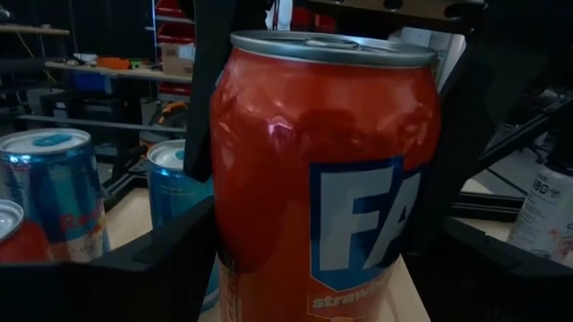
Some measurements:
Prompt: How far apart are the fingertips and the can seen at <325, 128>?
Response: 5.8 cm

